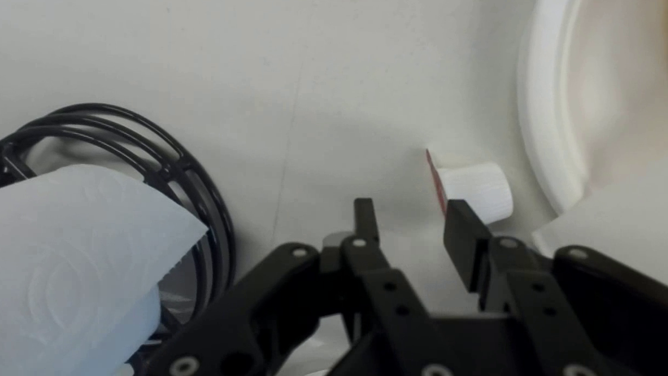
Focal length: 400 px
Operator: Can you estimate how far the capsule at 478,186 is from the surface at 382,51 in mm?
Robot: 78
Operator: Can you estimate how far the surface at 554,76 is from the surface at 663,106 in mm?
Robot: 51
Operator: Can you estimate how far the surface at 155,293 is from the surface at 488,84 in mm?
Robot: 198
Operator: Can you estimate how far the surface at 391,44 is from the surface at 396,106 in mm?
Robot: 29
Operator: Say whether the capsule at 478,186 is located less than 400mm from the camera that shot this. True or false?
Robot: true
